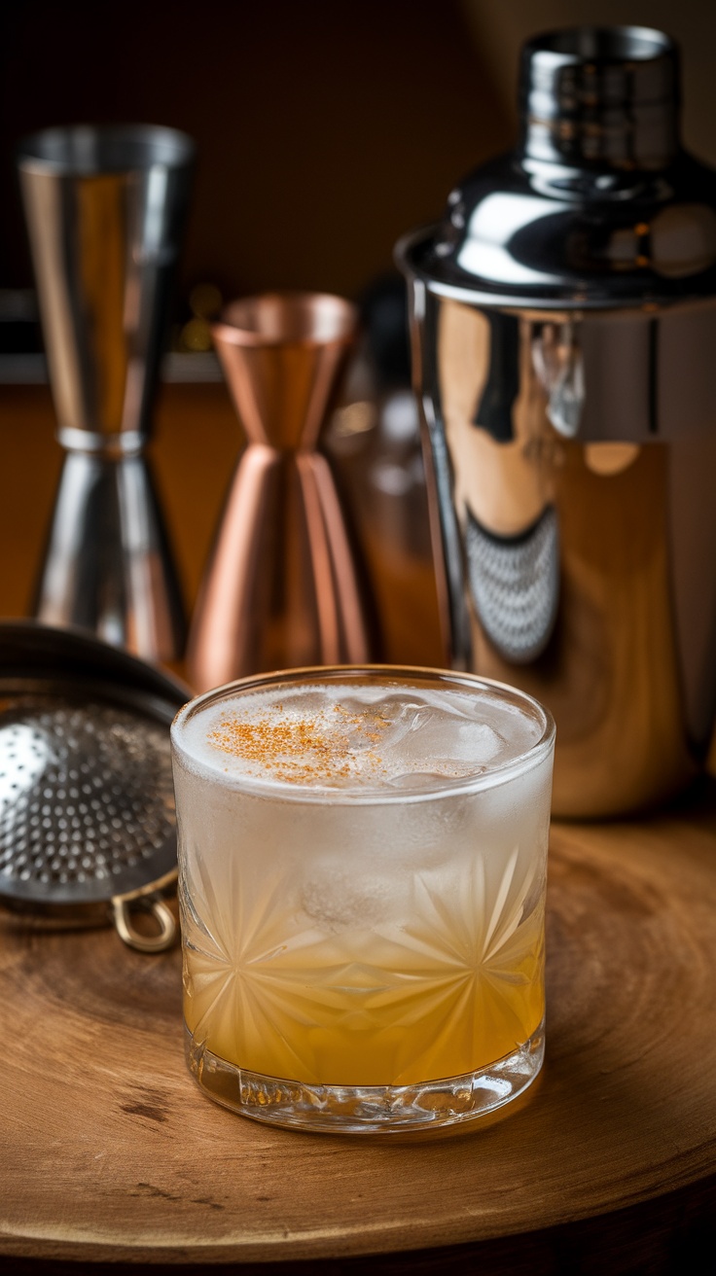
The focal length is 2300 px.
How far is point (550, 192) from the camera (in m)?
0.581
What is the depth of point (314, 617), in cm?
66.8
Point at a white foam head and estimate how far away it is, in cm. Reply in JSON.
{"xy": [359, 731], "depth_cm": 48.4}
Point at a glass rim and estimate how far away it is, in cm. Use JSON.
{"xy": [367, 793], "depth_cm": 44.6}
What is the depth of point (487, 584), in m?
0.618
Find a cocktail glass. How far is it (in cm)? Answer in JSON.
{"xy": [364, 896], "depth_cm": 45.3}
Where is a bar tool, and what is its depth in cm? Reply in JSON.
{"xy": [106, 371], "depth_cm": 70.3}
